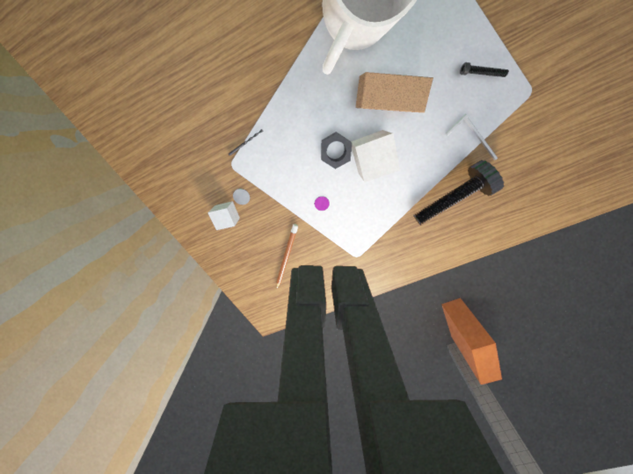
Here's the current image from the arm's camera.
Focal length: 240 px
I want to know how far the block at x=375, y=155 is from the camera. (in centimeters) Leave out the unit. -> 28.5
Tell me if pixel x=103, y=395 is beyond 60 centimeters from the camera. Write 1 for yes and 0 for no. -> 0
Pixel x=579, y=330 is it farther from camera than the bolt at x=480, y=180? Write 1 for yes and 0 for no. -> 1
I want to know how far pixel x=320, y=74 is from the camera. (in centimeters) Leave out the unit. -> 28.2
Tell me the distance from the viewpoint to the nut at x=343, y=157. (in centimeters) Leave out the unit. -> 31.3
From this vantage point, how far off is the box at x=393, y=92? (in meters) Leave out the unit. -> 0.259
